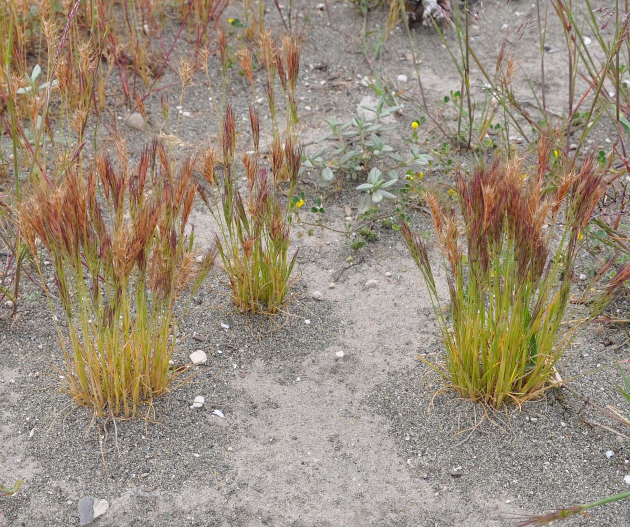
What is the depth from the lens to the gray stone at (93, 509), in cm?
204.7
